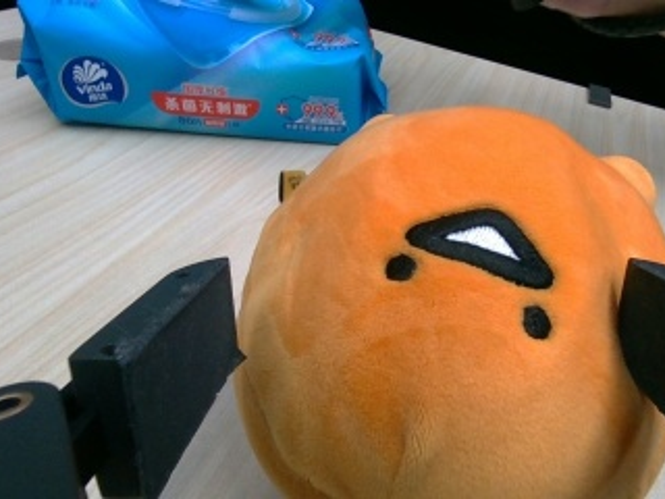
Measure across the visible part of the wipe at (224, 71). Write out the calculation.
Actual size ~ 20.6 cm
Opposite edges: (19, 71), (377, 71)
Apparent size = 377 - 19 = 358 px
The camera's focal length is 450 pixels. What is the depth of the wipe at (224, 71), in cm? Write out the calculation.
Depth = focal length * actual size / apparent size = 450 * 20.6 / 358 = 25.9 cm
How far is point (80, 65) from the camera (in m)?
0.25
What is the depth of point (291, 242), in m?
0.10
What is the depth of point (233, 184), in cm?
25.6
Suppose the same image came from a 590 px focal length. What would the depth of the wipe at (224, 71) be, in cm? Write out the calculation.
Depth = focal length * actual size / apparent size = 590 * 20.6 / 358 = 33.9 cm
